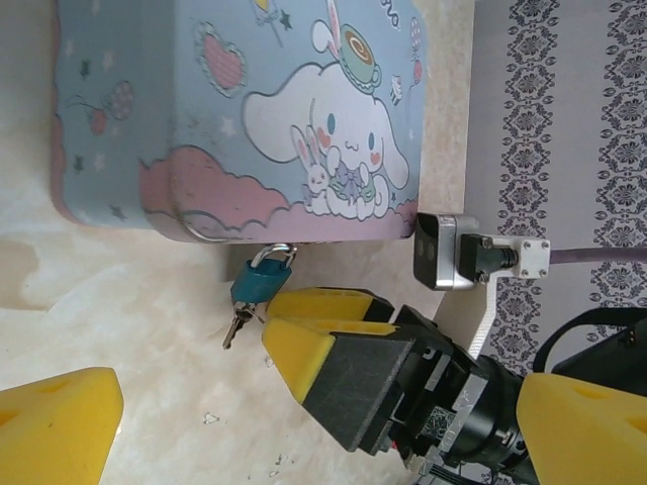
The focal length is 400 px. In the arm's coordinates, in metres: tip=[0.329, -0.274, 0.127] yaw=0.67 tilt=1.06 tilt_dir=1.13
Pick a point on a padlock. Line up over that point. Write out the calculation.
Padlock: at (261, 284)
Going straight down, the gripper lands at: (76, 323)
Error right in the image ~ 0.077 m
Error up in the image ~ 0.008 m
Image right, in the arm's axes = (cos(yaw), sin(yaw)) = (cos(0.67), sin(0.67)) = (0.784, 0.621)
Image up, in the arm's axes = (-sin(yaw), cos(yaw)) = (-0.621, 0.784)
Move = error right * image right + error up * image up = 0.077 * (0.784, 0.621) + 0.008 * (-0.621, 0.784) = (0.055, 0.054) m
New position = tip + move = (0.329, -0.274) + (0.055, 0.054) = (0.384, -0.220) m
Distance to move = sqrt(0.055**2 + 0.054**2) = 0.077 m
Lined up to begin with (within 0.02 m)? 0.077 >= 0.02, so no
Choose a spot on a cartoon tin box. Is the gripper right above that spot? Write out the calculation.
Cartoon tin box: at (254, 112)
Going straight down, the gripper lands at: (76, 323)
Error right in the image ~ 0.018 m
Error up in the image ~ 0.074 m
Image right, in the arm's axes = (cos(yaw), sin(yaw)) = (cos(0.67), sin(0.67)) = (0.784, 0.621)
Image up, in the arm's axes = (-sin(yaw), cos(yaw)) = (-0.621, 0.784)
Move = error right * image right + error up * image up = 0.018 * (0.784, 0.621) + 0.074 * (-0.621, 0.784) = (-0.032, 0.069) m
New position = tip + move = (0.329, -0.274) + (-0.032, 0.069) = (0.297, -0.205) m
Distance to move = sqrt((-0.032)**2 + 0.069**2) = 0.076 m
Lined up (within 0.02 m)? 0.076 >= 0.02, so no
